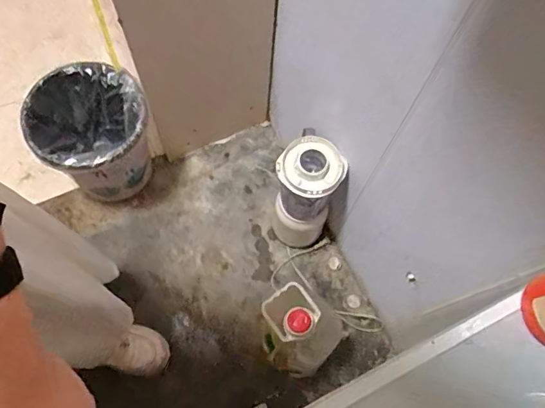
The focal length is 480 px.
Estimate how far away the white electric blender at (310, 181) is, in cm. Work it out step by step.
Edge pixels: (308, 127), (303, 248)
True span ≈ 27.1 cm
Span in pixels = sqrt((308 - 303)^2 + (248 - 127)^2) = 121 px
Depth = focal length * true span / span in pixels = 480 * 27.1 / 121 = 107.5 cm
